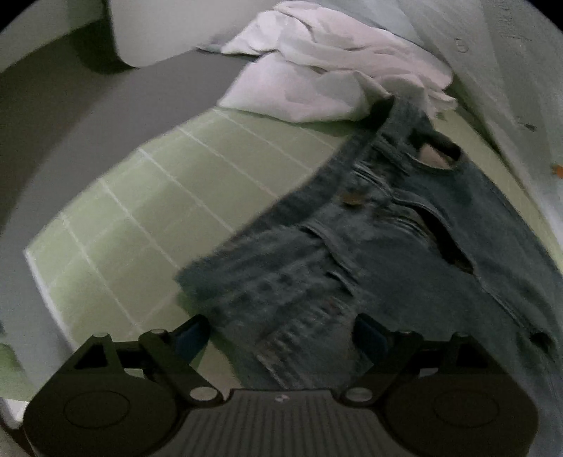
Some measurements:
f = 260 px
- Estimate how far from the lens the spot at pixel (467, 130) is. Measure in centimetres.
- The spot at pixel (467, 130) appears at a camera distance of 39.0 centimeters.
- Determine the distance from the spot at pixel (255, 133) to the spot at pixel (136, 295). Measure in centimetres.
- The direct distance between the spot at pixel (255, 133) and the spot at pixel (136, 295) works out to 18.4 centimeters.
- Along the viewing direction, how far away is the spot at pixel (308, 367)? Measure in centimetres.
- The range from the camera to the spot at pixel (308, 367) is 13.2 centimeters.
- So how far away from us is the spot at pixel (242, 142) in this picture? Measure in centimetres.
- Seen from the camera, the spot at pixel (242, 142) lies at a depth of 23.2 centimeters.
- I'm trying to figure out if the spot at pixel (136, 295) or the spot at pixel (255, 133) is closer to the camera. Which?
- Out of the spot at pixel (136, 295) and the spot at pixel (255, 133), closest to the camera is the spot at pixel (136, 295).
